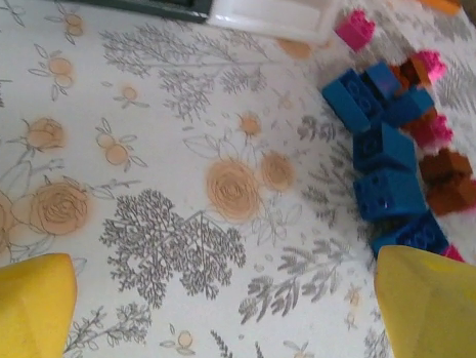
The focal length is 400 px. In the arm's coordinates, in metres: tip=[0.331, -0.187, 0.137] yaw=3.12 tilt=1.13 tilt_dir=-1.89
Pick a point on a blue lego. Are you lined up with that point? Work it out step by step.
Blue lego: at (347, 94)
Where the gripper would land, going straight down: (87, 327)
Offset right in the image ≈ 0.177 m
Offset up in the image ≈ 0.180 m
Image right, in the arm's axes = (cos(yaw), sin(yaw)) = (cos(3.12), sin(3.12)) = (-1.000, 0.022)
Image up, in the arm's axes = (-sin(yaw), cos(yaw)) = (-0.022, -1.000)
Move = offset right * image right + offset up * image up = 0.177 * (-1.000, 0.022) + 0.180 * (-0.022, -1.000) = (-0.181, -0.176) m
New position = tip + move = (0.331, -0.187) + (-0.181, -0.176) = (0.150, -0.363) m
Length of the move = sqrt((-0.181)^2 + (-0.176)^2) = 0.252 m
Lined up (within 0.02 m)? 0.252 >= 0.02, so no
